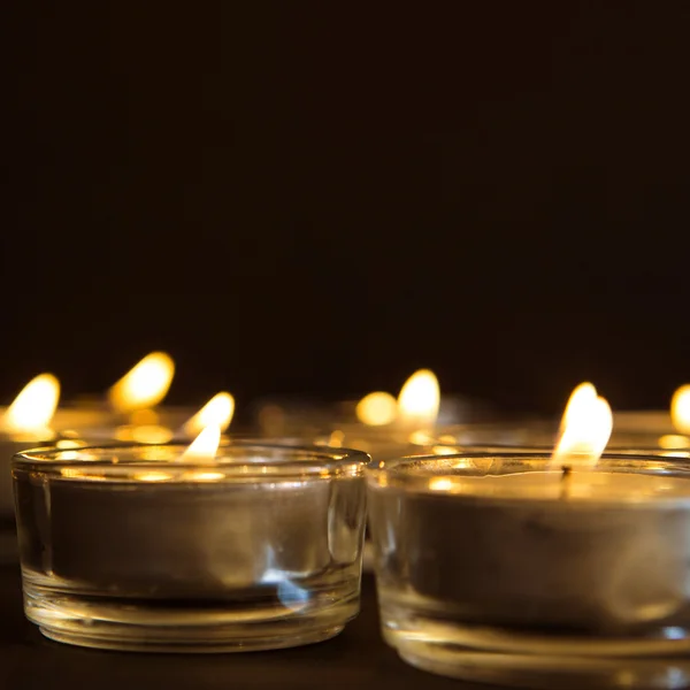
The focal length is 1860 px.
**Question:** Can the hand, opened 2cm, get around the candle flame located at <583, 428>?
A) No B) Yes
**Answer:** B) Yes

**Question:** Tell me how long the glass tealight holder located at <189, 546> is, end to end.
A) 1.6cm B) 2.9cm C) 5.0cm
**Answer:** C) 5.0cm

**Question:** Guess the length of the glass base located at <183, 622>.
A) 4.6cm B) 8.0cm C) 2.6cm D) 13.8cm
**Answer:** A) 4.6cm

